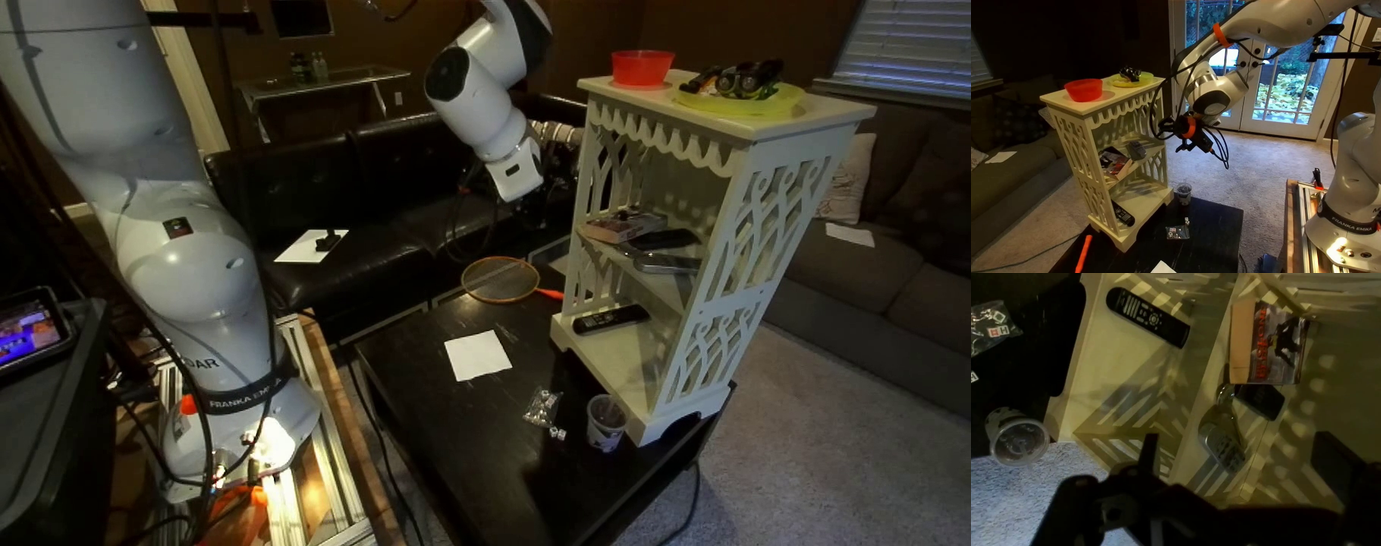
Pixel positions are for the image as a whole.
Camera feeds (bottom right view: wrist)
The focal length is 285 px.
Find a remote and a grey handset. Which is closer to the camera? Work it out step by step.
Remote: at (1146, 317), depth ≈ 62.2 cm
Grey handset: at (1222, 446), depth ≈ 43.7 cm
Depths: 43.7 < 62.2
Closer to the camera: grey handset
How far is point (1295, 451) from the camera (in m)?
0.521
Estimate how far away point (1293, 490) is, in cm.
51.7
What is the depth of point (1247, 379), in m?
0.367
